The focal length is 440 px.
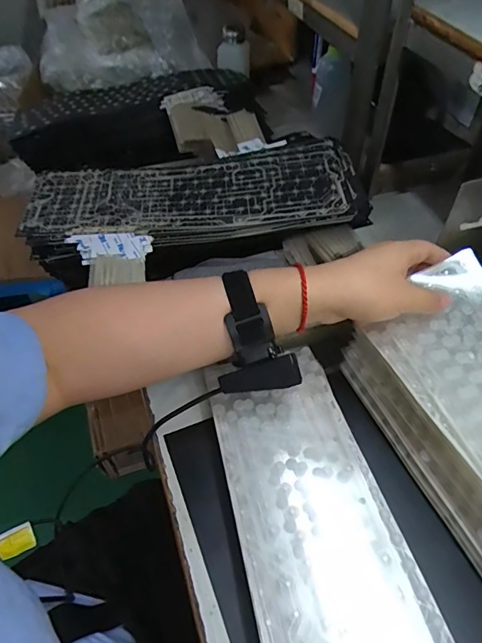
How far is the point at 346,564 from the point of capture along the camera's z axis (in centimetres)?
33.4

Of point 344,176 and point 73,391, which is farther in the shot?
point 344,176

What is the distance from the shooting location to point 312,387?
433mm

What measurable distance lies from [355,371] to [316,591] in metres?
0.21

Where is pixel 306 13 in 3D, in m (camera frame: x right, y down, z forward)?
(0.108, -0.509, 0.722)

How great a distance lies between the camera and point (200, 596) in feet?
1.11

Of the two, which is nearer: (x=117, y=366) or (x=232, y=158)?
(x=117, y=366)

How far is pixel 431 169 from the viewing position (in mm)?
747

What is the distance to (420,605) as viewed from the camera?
1.059 feet

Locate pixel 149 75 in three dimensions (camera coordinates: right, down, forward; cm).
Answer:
(-17.0, -45.8, 81.3)

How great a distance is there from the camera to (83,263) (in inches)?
18.23

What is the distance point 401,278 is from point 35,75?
2.398 feet

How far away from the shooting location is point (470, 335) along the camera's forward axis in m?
0.40

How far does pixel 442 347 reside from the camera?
0.39 meters

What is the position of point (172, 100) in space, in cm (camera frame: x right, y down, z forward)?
(-10.8, -34.8, 68.7)

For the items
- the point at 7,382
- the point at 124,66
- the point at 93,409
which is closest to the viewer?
the point at 7,382

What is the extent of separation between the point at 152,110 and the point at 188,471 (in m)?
0.56

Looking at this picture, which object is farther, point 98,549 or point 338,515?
point 98,549

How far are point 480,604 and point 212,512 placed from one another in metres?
0.23

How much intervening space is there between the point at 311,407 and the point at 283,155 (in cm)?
33.3

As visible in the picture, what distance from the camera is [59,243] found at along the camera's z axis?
0.47m

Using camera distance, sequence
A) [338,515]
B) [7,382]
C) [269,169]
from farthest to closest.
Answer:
[269,169], [338,515], [7,382]

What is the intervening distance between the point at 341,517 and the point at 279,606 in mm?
82
